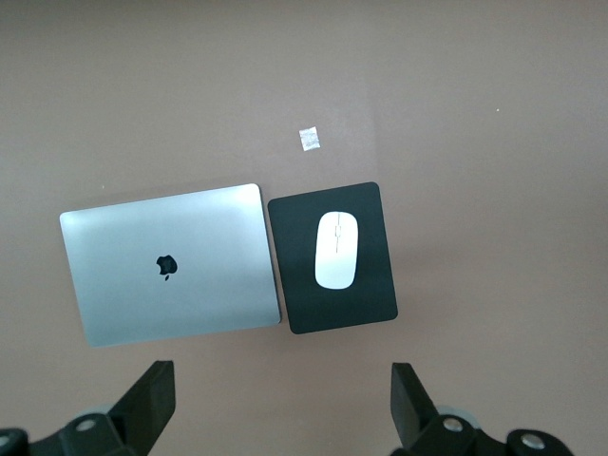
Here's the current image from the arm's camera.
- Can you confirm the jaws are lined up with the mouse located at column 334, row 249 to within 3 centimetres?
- No.
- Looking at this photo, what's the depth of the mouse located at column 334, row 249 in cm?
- 53.7 centimetres.
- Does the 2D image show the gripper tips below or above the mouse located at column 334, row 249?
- Below.
